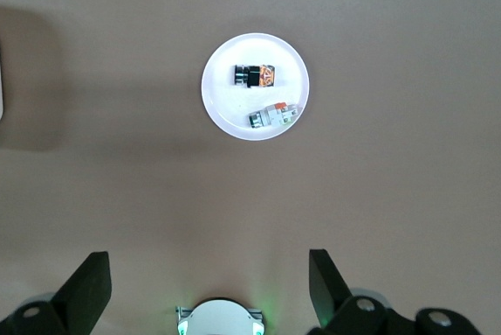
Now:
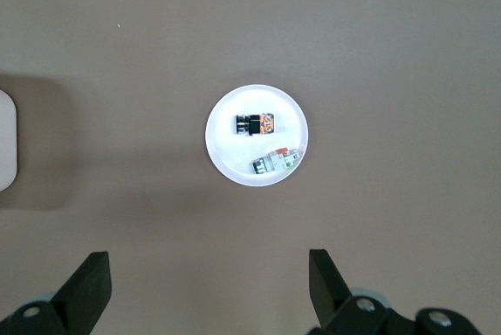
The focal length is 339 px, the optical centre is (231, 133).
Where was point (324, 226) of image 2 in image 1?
[315, 183]
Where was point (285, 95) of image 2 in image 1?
[289, 47]
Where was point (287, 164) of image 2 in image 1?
[284, 119]
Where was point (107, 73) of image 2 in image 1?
[98, 10]
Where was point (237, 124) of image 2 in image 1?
[236, 75]
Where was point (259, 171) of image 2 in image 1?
[255, 125]
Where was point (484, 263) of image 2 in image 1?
[466, 226]
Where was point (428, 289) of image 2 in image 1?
[409, 247]
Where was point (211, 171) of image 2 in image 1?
[206, 122]
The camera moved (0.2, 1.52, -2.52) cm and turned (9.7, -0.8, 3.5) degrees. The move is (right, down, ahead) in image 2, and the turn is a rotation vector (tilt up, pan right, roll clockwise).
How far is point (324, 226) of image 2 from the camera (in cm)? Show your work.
Match in image 1: (315, 183)
Lens distortion: small
Corrected for the turn = (315, 183) rotated by (-9.7, 0.8, -3.5) degrees = (328, 238)
Shift in y = 238 − 226 = 12 px
Pixels from centre = 238 − 133 = 105 px
Depth = (focal length × move down − pixels from centre × move ahead) / shift = (339 × 1.52 − 105 × (-2.52)) / 12 = (515.28 − (-264.6)) / 12 = 779.88 / 12 = 65.0 cm
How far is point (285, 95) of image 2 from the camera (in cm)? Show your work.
Match in image 1: (289, 47)
Lens distortion: small
Corrected for the turn = (289, 47) rotated by (-9.7, 0.8, -3.5) degrees = (289, 103)
Shift in y = 103 − 95 = 8 px, too small to triangulate
Depth by eye ≈ 60.7 cm
